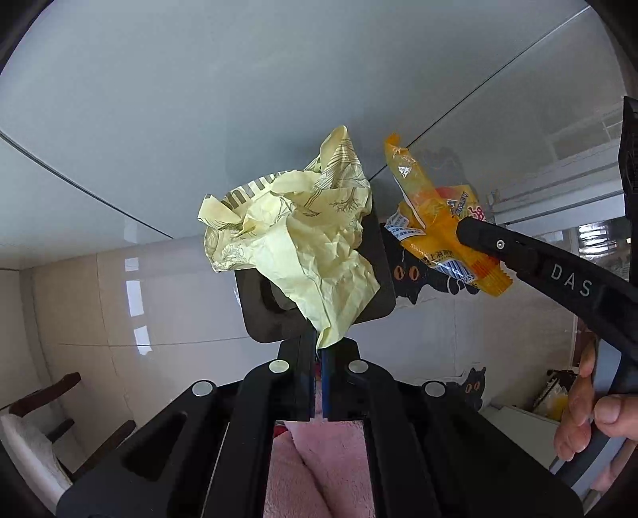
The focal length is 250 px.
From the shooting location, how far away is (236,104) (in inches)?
5.59

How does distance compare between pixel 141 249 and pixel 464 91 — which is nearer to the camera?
pixel 464 91

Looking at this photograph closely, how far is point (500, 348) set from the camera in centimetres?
83.3

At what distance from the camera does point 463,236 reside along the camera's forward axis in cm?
12.5

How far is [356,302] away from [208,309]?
1.990 feet

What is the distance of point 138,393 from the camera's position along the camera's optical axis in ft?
1.703

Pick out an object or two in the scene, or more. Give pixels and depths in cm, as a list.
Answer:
- crumpled pale yellow wrapper [295, 247]: 9.1 cm

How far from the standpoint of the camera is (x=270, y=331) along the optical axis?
0.286m

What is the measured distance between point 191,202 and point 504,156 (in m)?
0.472

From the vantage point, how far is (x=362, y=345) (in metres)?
0.686

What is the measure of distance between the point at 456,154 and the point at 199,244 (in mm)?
614

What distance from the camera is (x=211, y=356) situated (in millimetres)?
589

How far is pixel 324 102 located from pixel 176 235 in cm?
46.8

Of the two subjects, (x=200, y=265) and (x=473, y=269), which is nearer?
(x=473, y=269)

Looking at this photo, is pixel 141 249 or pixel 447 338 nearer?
pixel 141 249

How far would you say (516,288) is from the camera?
2.901 ft

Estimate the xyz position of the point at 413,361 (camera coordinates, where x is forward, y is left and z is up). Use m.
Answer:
(0.720, -0.311, -0.349)

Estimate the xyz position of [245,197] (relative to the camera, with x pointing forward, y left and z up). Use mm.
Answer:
(156, 50, 39)
